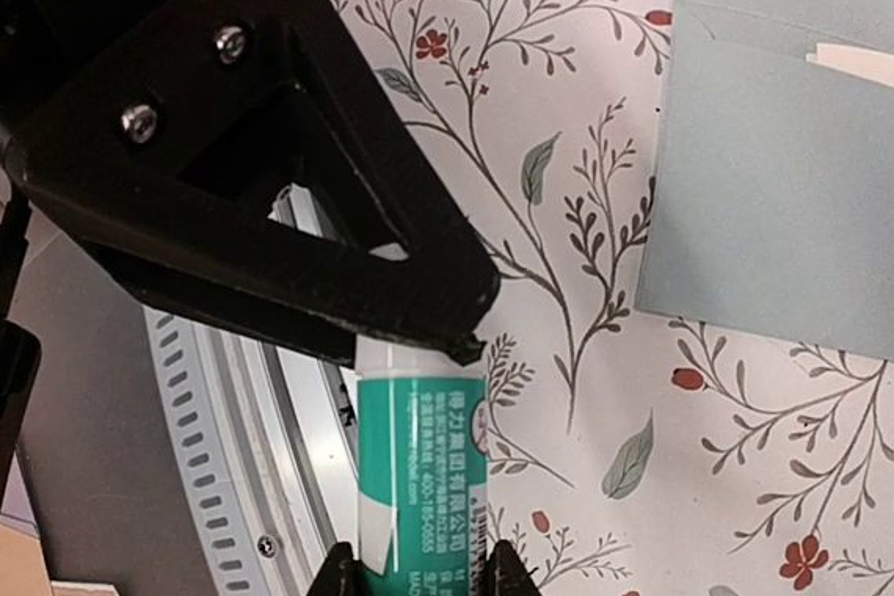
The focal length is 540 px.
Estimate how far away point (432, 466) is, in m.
0.08
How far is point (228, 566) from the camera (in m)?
0.23
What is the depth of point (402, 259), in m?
0.09
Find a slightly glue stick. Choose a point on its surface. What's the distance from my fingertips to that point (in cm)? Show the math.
Where the fingertips would meet: pixel (422, 562), depth ≈ 9.3 cm
Slightly glue stick: pixel (422, 461), depth ≈ 8.1 cm
Forward = object depth - fingertip depth = 8.1 - 9.3 = -1.2 cm
Right of the fingertips ≈ 0.0 cm
Down from the fingertips ≈ -2.5 cm
Distance = √(forward² + right² + down²) = √((-1.2)² + 0.0² + (-2.5)²) = 2.8 cm
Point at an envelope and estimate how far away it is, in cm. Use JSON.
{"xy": [781, 237], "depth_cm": 14.6}
